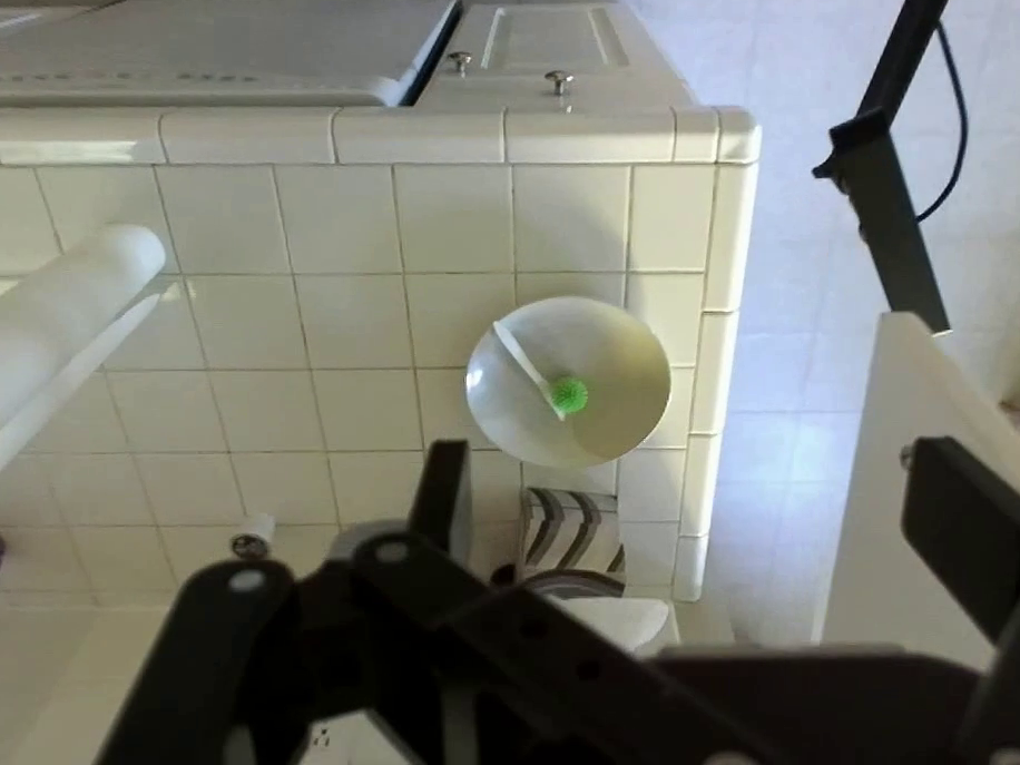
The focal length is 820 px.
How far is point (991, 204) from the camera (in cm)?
177.5
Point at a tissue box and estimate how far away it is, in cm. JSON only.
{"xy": [571, 551], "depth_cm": 87.5}
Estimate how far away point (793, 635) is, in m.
2.487
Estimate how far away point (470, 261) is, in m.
0.809
